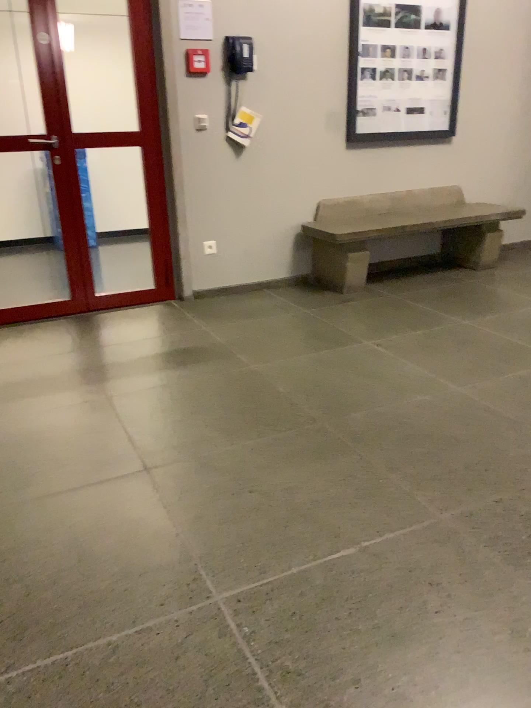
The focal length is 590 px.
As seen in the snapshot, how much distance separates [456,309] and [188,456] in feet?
7.56

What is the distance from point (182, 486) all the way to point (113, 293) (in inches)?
89.7

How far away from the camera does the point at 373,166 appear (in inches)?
174

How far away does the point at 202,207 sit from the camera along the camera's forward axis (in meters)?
3.95

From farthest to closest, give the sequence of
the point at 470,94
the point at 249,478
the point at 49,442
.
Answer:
the point at 470,94 > the point at 49,442 > the point at 249,478

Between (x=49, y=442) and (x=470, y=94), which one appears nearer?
(x=49, y=442)

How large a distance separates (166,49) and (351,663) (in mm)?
3434

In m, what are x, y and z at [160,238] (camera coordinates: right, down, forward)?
(-0.68, -0.71, 3.86)

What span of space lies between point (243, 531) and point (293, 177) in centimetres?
301

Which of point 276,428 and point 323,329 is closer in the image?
point 276,428

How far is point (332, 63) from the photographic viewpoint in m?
4.03

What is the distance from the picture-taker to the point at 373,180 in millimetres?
4473

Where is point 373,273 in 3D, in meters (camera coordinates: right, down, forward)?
(0.85, -0.56, 4.57)

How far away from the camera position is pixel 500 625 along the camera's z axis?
4.54 feet

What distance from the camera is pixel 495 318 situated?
11.7ft

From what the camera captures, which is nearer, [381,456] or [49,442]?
[381,456]

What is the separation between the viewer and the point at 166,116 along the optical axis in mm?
3641

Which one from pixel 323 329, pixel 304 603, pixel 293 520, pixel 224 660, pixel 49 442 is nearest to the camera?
pixel 224 660

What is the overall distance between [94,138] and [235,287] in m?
1.35

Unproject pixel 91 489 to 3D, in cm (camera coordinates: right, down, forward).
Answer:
(-58, 48, 195)

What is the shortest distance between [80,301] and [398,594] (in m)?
2.92

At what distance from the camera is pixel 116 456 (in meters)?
2.15

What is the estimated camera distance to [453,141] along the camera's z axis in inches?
184
